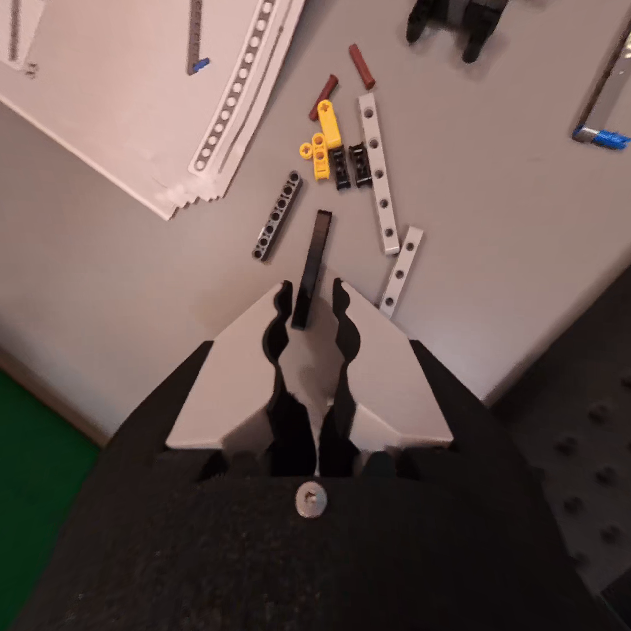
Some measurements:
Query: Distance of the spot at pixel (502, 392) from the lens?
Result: 6.1 in.
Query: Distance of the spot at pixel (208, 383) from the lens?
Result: 3.1 in.
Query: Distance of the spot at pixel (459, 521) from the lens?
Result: 1.9 in.
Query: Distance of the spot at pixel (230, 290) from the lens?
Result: 6.6 in.
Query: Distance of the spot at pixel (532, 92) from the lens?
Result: 5.4 in.
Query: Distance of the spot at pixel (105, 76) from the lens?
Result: 6.4 in.
